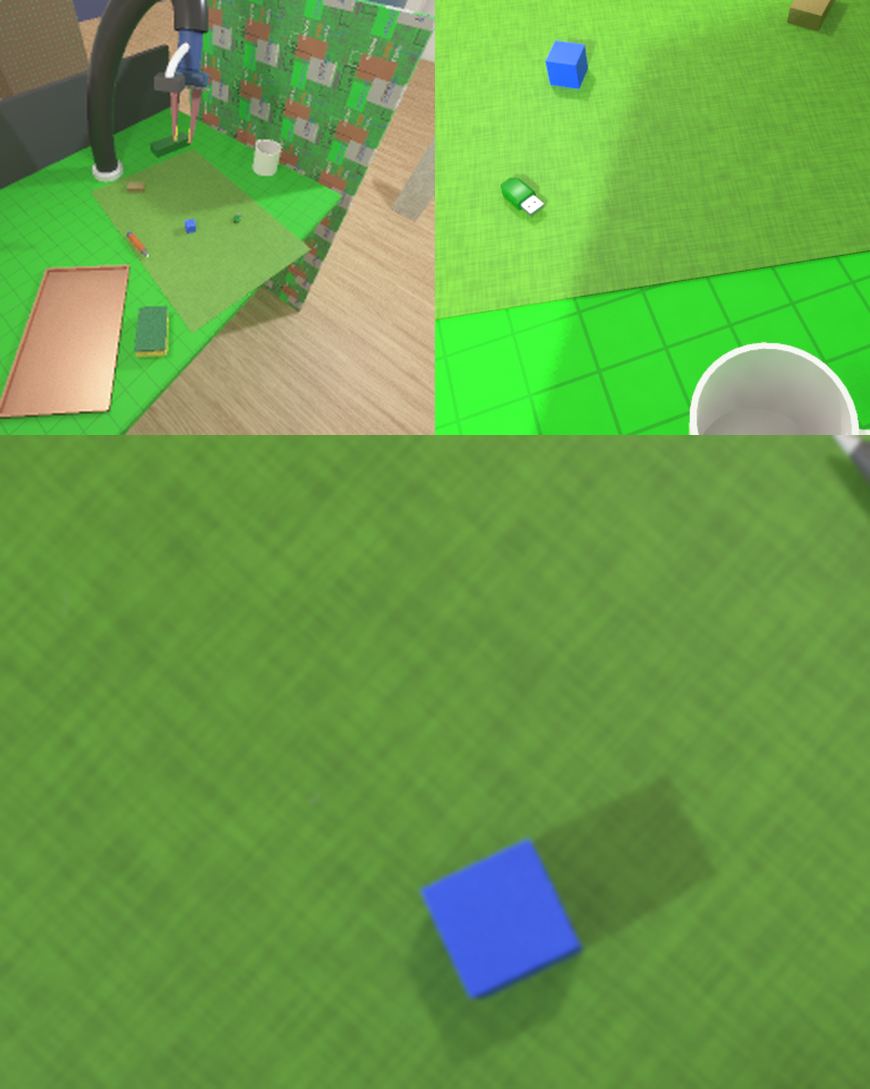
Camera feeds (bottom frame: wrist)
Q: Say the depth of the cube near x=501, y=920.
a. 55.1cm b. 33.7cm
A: b. 33.7cm
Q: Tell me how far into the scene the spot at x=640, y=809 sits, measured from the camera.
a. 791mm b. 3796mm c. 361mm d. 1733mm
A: c. 361mm
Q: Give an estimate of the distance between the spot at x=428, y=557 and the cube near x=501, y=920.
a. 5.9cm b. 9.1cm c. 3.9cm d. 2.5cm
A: b. 9.1cm
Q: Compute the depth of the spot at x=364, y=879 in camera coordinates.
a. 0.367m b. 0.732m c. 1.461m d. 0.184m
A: a. 0.367m
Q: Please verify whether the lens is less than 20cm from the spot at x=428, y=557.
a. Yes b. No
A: b. No
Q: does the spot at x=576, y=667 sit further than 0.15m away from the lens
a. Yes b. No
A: a. Yes
